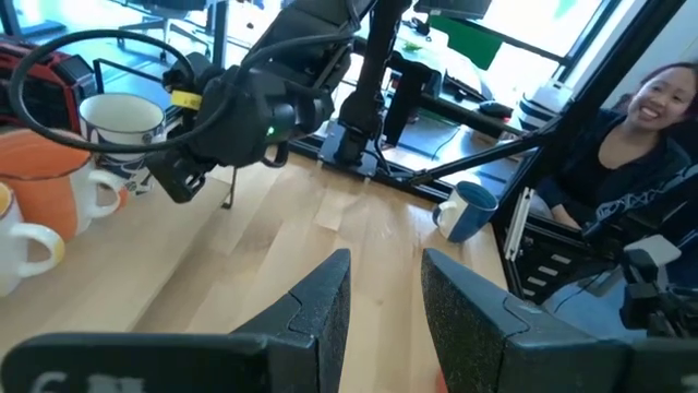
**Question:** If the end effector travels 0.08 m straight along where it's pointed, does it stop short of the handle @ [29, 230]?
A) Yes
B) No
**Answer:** A)

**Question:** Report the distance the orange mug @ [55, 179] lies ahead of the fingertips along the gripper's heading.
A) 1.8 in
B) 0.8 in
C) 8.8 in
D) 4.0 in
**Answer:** C)

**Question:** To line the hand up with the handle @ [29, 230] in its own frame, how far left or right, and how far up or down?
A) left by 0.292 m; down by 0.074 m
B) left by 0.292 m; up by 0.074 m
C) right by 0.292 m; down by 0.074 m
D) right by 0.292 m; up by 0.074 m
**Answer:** A)

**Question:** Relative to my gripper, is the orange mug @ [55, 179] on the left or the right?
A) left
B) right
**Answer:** A)

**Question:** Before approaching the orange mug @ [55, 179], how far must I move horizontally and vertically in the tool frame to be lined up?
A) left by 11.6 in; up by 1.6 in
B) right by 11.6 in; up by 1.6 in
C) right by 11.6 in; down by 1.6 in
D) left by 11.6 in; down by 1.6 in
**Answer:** D)

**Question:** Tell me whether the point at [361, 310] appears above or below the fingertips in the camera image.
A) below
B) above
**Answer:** A)

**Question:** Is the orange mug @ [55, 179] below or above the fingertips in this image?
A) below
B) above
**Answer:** B)

